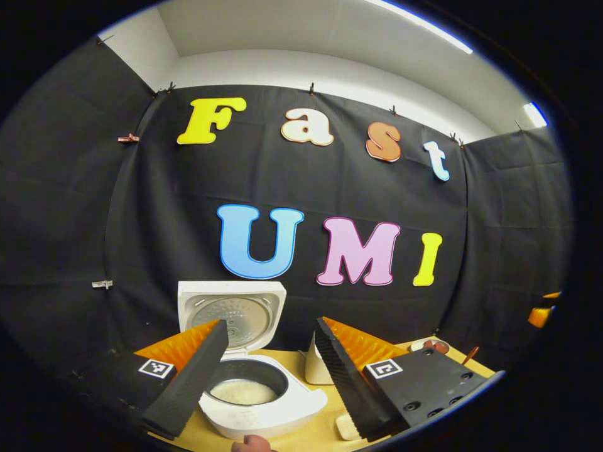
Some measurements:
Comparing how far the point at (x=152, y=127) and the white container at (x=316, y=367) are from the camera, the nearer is the white container at (x=316, y=367).
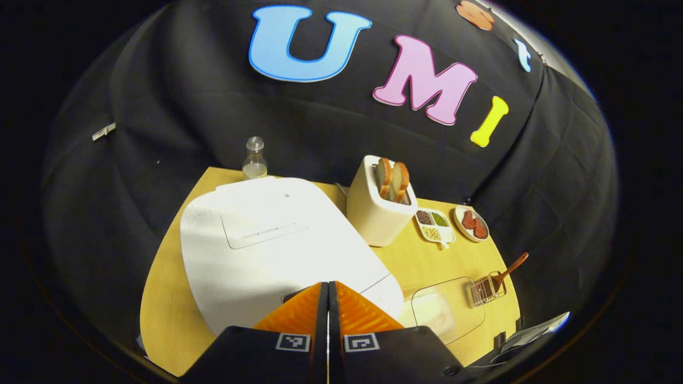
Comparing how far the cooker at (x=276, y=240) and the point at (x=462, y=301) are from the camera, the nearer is the cooker at (x=276, y=240).
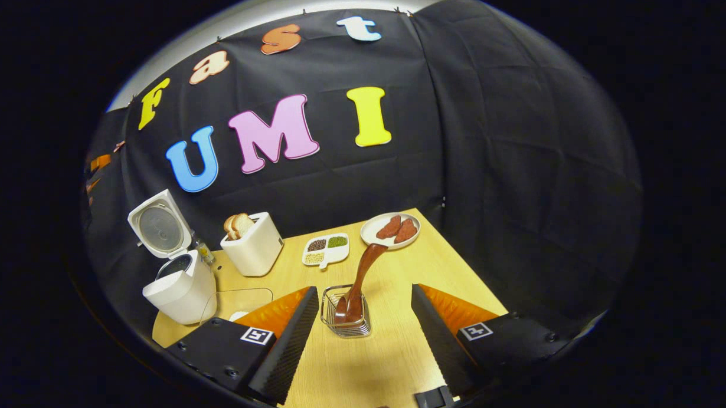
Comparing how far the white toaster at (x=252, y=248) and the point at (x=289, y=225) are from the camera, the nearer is the white toaster at (x=252, y=248).
